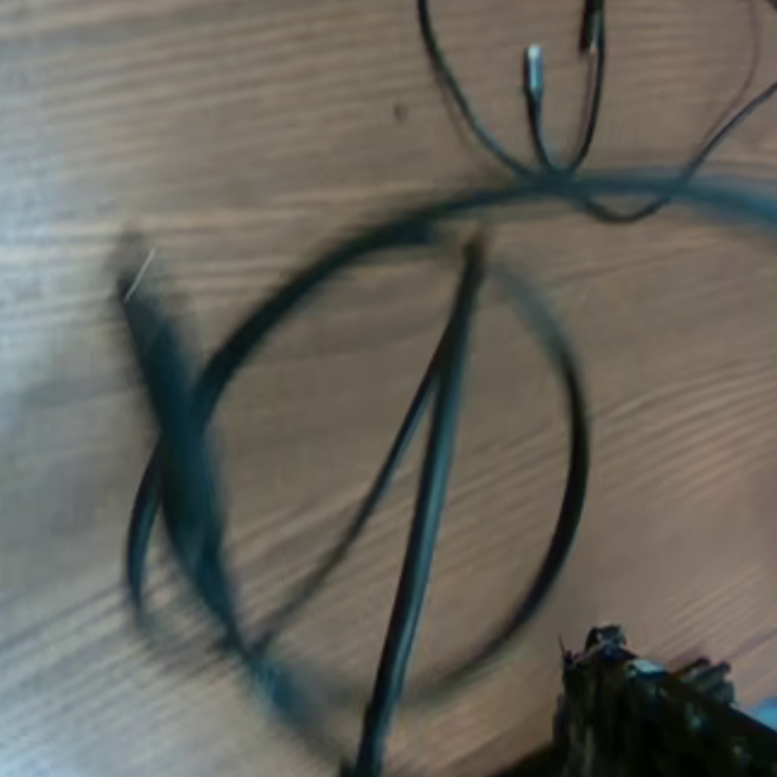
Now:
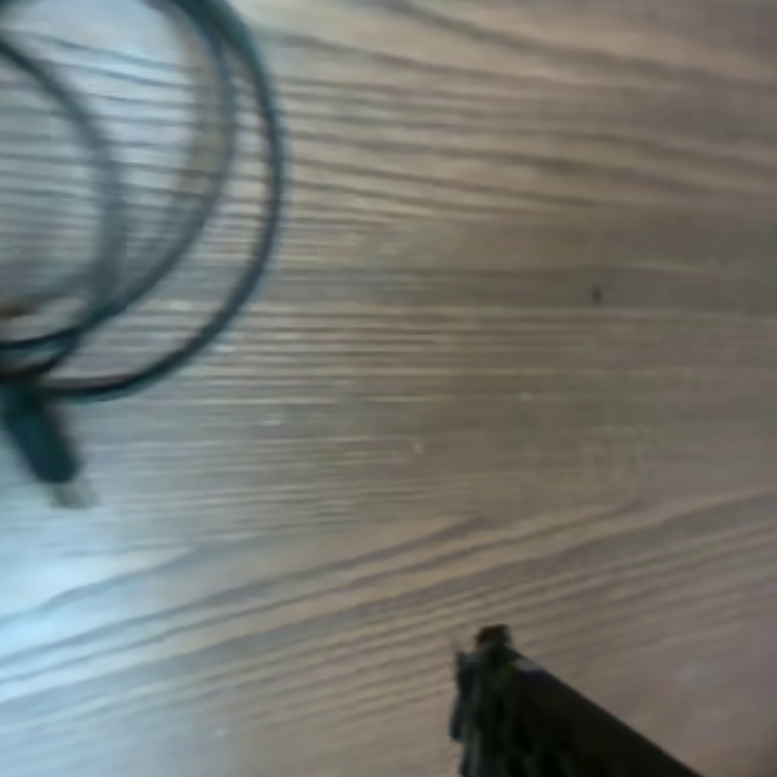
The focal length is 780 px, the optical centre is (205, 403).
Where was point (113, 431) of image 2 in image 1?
out of view
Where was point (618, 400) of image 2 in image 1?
[252, 435]
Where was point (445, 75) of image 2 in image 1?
[39, 268]
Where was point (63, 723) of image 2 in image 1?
out of view
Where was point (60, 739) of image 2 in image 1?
out of view
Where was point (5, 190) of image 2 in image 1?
out of view
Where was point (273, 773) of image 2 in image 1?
out of view
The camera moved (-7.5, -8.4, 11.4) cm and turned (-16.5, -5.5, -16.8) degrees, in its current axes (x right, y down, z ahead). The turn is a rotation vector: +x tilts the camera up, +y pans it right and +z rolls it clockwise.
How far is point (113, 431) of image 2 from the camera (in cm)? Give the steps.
Same point in image 1: out of view, so can't triangulate
Estimated depth ≈ 22.6 cm
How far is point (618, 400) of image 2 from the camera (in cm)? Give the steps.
Same point in image 1: (252, 435)
Lens distortion: small
Without the rotation = (252, 435) rotated by (16.5, 5.5, 16.8) degrees = (352, 233)
Parallax in x = 352 − 618 = -266 px
Pixels from centre = 352 − 205 = 147 px
Depth = (focal length × move right − pixels from centre × move ahead) / parallax = (780 × (-7.5) − 147 × 11.4) / (-266) = (-5850 − 1675.8) / (-266) = -7525.8 / (-266) = 28.3 cm
